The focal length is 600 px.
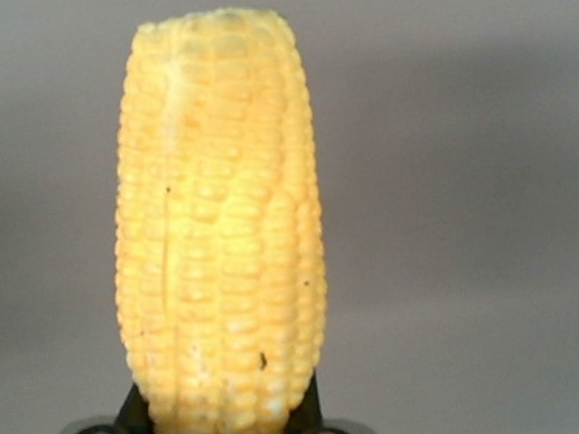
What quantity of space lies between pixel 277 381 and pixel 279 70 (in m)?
0.063

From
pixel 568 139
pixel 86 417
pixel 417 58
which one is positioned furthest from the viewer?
pixel 86 417

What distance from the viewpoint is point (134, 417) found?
0.130 m

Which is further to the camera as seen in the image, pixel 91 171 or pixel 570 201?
pixel 570 201

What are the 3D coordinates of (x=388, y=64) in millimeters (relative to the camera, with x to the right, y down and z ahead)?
(61, -94, 368)

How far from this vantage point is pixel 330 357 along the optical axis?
440 mm

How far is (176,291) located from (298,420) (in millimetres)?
38

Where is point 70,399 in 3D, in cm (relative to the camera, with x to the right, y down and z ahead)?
(-15.9, 13.2, 44.1)

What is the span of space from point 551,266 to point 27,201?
1.173ft

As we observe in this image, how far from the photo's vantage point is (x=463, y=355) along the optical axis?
0.447m

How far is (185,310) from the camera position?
12.1cm

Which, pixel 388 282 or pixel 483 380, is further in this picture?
pixel 483 380

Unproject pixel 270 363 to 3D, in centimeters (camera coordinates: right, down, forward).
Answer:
(-0.4, 2.9, 12.4)

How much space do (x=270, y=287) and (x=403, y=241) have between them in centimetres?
30.1

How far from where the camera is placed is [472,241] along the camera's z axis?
415 millimetres

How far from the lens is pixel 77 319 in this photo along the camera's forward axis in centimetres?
41.9

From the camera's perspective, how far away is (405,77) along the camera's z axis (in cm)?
37.1

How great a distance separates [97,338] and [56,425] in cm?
8.2

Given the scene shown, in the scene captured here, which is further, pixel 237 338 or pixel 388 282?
pixel 388 282

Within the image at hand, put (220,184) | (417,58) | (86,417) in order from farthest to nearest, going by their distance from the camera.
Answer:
(86,417), (417,58), (220,184)

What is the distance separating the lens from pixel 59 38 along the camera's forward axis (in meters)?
0.350

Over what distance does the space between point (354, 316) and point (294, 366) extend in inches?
12.10

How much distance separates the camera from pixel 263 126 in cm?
11.8
